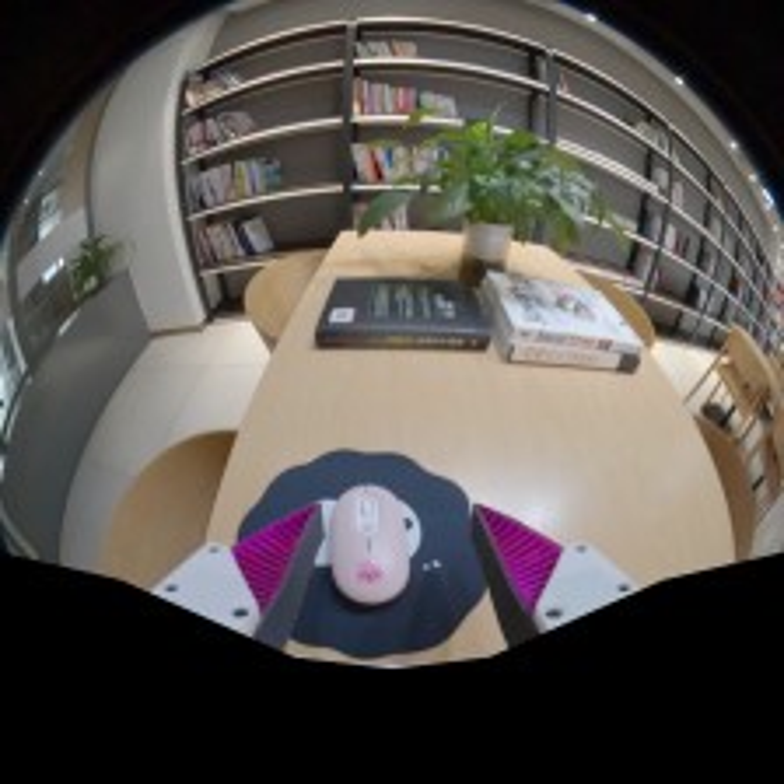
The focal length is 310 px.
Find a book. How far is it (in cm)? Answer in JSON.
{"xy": [358, 313], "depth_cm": 44.5}
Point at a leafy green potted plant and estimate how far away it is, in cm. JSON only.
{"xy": [498, 187], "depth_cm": 36.0}
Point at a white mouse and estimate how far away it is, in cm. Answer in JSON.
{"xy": [369, 547], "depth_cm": 20.1}
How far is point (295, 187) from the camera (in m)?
1.471
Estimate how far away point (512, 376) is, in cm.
39.4
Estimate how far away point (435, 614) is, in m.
0.191
